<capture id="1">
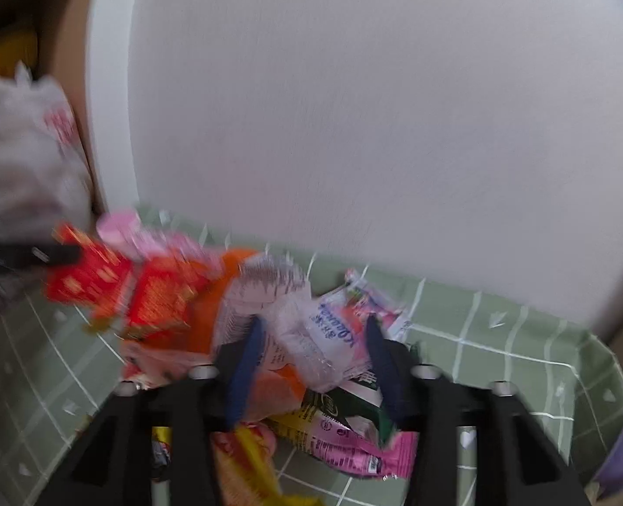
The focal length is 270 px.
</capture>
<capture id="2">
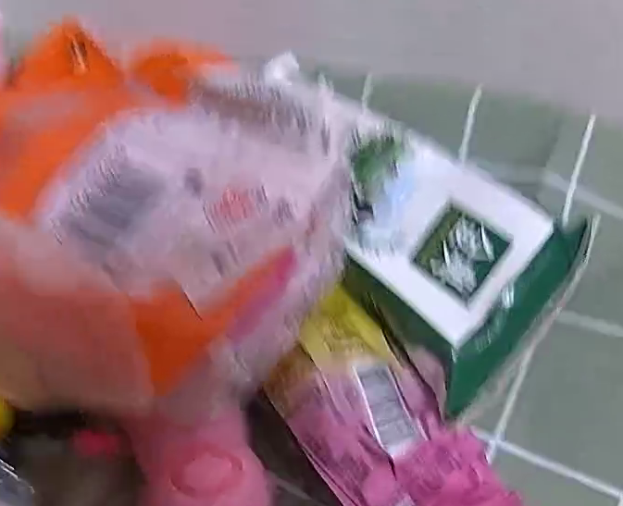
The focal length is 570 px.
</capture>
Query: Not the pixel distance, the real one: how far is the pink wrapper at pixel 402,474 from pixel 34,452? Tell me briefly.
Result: The distance is about 0.114 m.
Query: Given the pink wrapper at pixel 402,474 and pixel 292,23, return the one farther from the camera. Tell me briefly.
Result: The farther one is pixel 292,23.
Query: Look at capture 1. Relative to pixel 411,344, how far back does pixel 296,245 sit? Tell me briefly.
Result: Roughly 0.070 m.
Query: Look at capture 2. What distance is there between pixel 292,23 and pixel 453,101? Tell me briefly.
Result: About 0.084 m.
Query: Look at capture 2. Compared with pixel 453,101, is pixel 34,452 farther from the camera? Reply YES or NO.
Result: NO
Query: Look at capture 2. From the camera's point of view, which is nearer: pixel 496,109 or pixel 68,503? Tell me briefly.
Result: Pixel 68,503, I think.
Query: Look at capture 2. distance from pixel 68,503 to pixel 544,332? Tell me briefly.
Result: Looks like 0.169 m.
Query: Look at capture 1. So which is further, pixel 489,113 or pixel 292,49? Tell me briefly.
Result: pixel 292,49
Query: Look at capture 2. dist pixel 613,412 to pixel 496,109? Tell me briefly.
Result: That's roughly 0.134 m.
